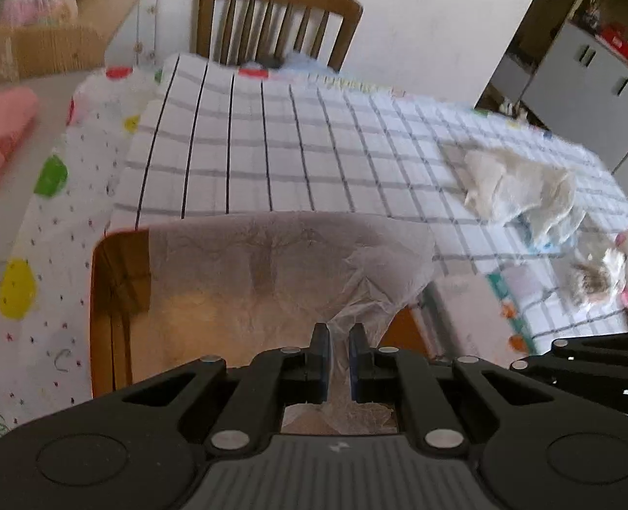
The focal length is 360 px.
Question: Is a crumpled white cloth in the frame?
Answer: yes

Question: Report the depth value at the spot at pixel [519, 350]. Measure in cm. Round it. Digits only.
Answer: 26

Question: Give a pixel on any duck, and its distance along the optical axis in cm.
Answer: not visible

Question: How far is the spot at pixel [68, 227] from where the picture was taken? Measure in cm. Round it. Digits only.
Answer: 26

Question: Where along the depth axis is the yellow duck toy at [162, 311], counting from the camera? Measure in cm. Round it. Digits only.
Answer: can't see any yellow duck toy

